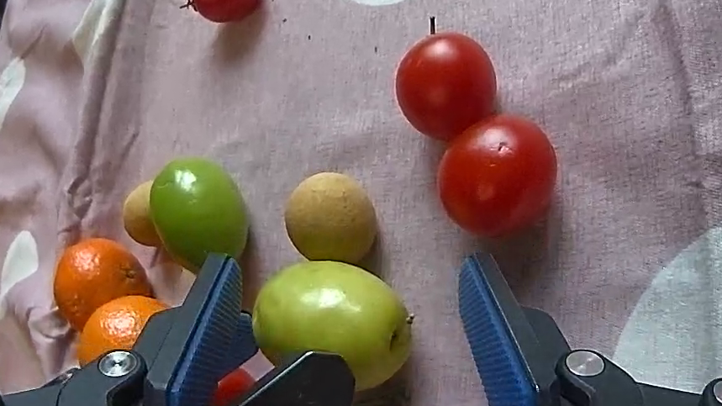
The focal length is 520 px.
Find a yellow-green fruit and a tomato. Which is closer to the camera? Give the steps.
Yellow-green fruit: at (332, 216), depth ≈ 14.3 cm
Tomato: at (495, 178), depth ≈ 11.5 cm
Depths: 11.5 < 14.3
Closer to the camera: tomato
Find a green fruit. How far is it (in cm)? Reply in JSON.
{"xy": [336, 308], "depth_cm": 12.1}
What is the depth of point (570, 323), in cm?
11.3
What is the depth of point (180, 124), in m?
0.23
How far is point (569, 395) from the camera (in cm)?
7.3
